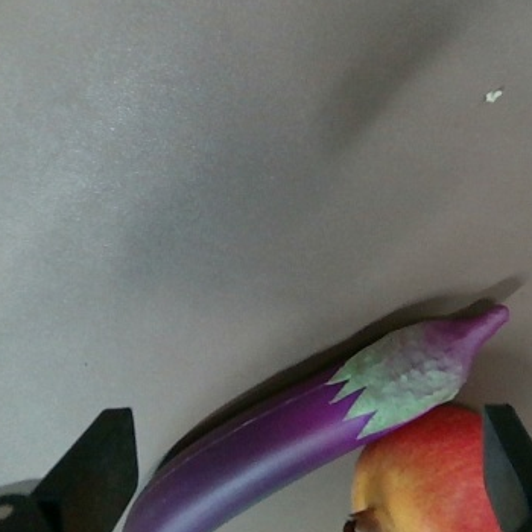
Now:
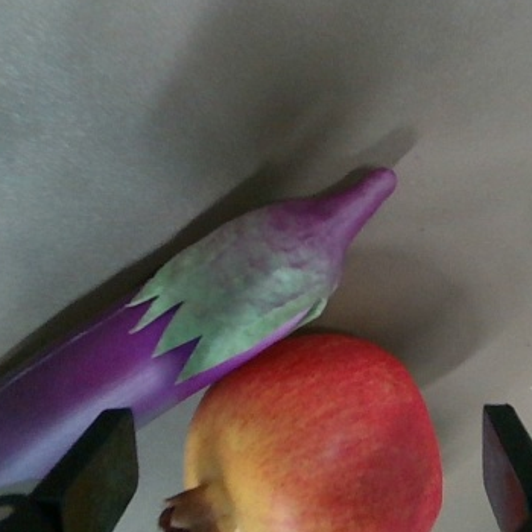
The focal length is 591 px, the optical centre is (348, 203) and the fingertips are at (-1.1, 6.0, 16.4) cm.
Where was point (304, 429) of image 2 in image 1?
[443, 477]
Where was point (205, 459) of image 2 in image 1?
[373, 491]
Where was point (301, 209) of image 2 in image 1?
[444, 328]
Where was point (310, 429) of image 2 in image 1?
[446, 478]
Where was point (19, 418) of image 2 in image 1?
[247, 450]
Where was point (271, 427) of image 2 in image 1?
[420, 474]
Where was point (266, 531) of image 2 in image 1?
out of view
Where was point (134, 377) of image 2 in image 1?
[329, 432]
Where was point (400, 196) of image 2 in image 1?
[510, 320]
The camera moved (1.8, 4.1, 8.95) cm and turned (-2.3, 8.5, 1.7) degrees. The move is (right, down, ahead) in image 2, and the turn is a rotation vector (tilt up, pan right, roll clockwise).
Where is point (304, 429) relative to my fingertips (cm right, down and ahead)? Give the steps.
Same point in image 1: (443, 477)
Lens distortion: small
Corrected for the turn = (443, 477) rotated by (2.3, -8.5, -1.7) degrees = (361, 444)
Shift in x = 361 - 304 = 57 px
Pixels from centre = 361 - 348 = 13 px
Depth = (focal length * move right - pixels from centre * move ahead) / shift = (591 * 1.8 - 13 * 8.95) / 57 = (1063.8 - 116.35) / 57 = 947.45 / 57 = 16.6 cm
Right of the camera = (x - centre x) * depth / focal length = (304 - 348) * 16.6 / 591 = -1.2 cm
Down from the camera = (y - centre y) * depth / focal length = (429 - 203) * 16.6 / 591 = 6.3 cm
From the fingertips = (right, down, depth) - fingertips = (-1.2, 6.3, 16.6) - (-1.1, 6.0, 16.4) = (-0.1, 0.3, 0.2) cm
Is that point where the fingertips would close? yes
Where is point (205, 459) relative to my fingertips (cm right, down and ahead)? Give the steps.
Same point in image 1: (373, 491)
Lens distortion: small
Corrected for the turn = (373, 491) rotated by (2.3, -8.5, -1.7) degrees = (294, 464)
Shift in x = 294 - 205 = 89 px
Pixels from centre = 294 - 348 = -54 px
Depth = (focal length * move right - pixels from centre * move ahead) / shift = (591 * 1.8 - (-54) * 8.95) / 89 = (1063.8 - (-483.3)) / 89 = 1547.1 / 89 = 17.4 cm
Right of the camera = (x - centre x) * depth / focal length = (205 - 348) * 17.4 / 591 = -4.2 cm
Down from the camera = (y - centre y) * depth / focal length = (459 - 203) * 17.4 / 591 = 7.5 cm
From the fingertips = (right, down, depth) - fingertips = (-4.2, 7.5, 17.4) - (-1.1, 6.0, 16.4) = (-3.1, 1.5, 1.0) cm
Is that point where the fingertips would close? maybe
